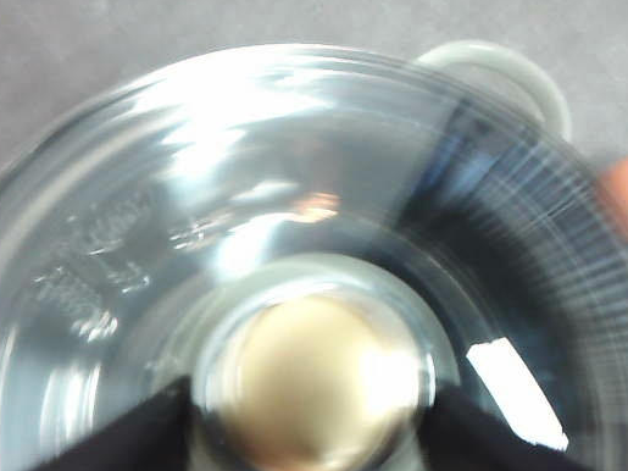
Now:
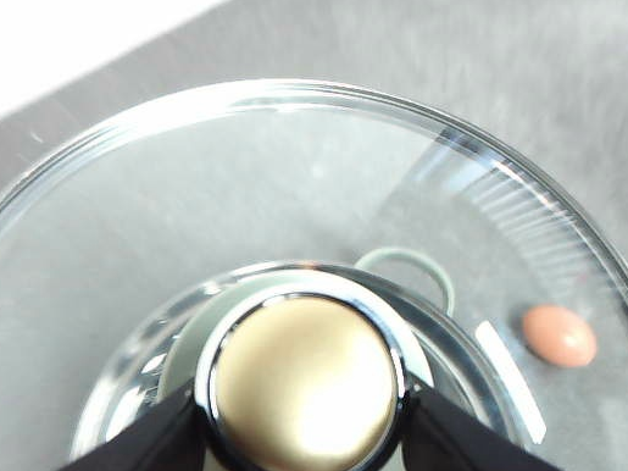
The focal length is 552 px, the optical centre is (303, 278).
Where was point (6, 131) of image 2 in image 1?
out of view
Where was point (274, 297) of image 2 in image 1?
moved
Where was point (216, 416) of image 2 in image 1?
moved
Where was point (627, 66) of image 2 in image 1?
out of view
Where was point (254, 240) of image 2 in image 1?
[215, 39]
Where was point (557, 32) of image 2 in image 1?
out of view
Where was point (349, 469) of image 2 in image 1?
moved
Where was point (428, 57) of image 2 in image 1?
out of view
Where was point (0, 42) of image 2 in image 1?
out of view
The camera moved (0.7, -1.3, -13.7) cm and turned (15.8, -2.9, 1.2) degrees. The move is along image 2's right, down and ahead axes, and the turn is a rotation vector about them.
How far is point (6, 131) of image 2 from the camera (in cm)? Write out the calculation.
Same point in image 1: out of view, so can't triangulate
Depth by eye ≈ 60.0 cm
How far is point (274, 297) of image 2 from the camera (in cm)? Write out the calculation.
Same point in image 1: it moved, so can't triangulate
Depth by eye ≈ 11.2 cm
